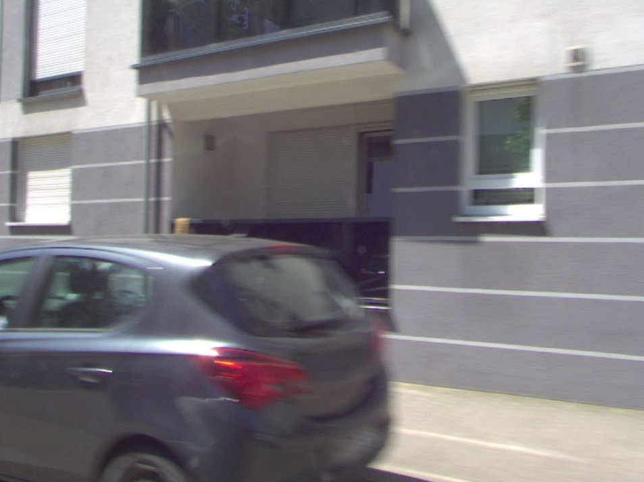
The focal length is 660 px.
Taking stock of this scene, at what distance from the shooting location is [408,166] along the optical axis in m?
7.09

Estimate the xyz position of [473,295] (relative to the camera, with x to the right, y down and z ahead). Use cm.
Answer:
(150, 53, 675)

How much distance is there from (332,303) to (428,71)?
13.0ft

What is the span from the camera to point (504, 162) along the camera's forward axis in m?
6.90

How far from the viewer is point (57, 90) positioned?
10104 mm

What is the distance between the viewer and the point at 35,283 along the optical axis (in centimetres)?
342

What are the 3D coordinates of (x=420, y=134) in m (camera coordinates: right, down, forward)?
(1.03, -1.09, 7.06)

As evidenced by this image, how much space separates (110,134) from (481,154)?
206 inches

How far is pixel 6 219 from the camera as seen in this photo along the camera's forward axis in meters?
10.4

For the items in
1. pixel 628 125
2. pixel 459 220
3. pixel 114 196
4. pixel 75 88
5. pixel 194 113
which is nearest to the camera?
pixel 628 125

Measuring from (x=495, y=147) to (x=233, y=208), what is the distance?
4324 mm

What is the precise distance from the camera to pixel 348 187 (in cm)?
922

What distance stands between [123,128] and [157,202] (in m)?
1.20

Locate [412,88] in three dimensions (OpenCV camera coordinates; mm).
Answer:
(959, -1566, 7101)

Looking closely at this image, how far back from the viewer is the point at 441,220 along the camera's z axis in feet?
22.7

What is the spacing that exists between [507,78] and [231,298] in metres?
4.74

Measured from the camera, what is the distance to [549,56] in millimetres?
6485

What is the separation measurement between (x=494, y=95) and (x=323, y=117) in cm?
293

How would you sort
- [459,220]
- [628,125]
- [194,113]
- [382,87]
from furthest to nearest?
[194,113]
[382,87]
[459,220]
[628,125]

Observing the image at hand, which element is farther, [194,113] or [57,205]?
[57,205]

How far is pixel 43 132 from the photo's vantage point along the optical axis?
396 inches

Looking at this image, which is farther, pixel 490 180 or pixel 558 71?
pixel 490 180

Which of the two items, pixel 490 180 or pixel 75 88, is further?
pixel 75 88
